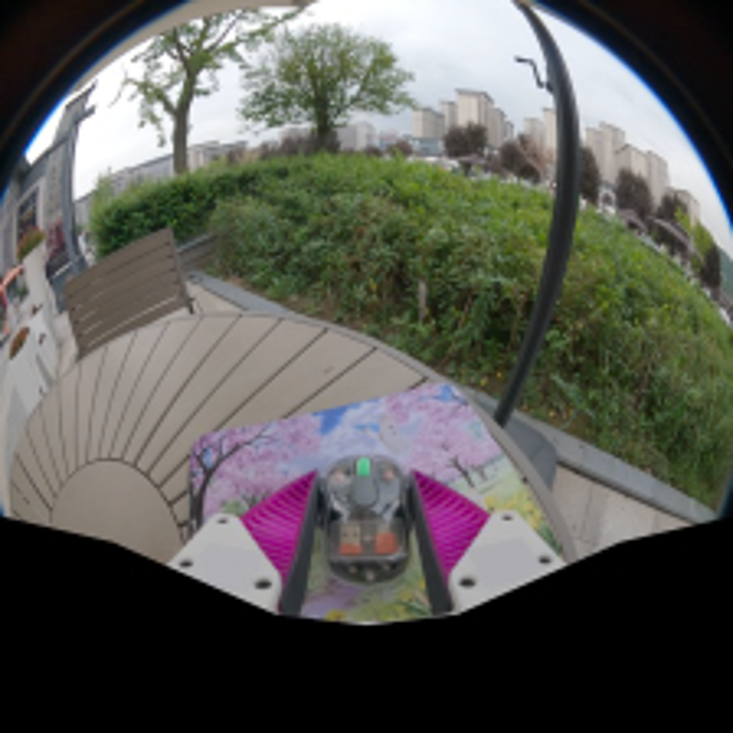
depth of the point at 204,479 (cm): 20.2
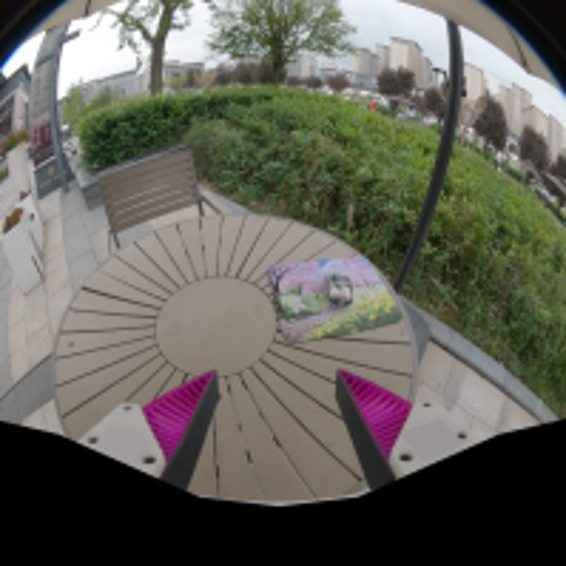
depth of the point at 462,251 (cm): 134.9
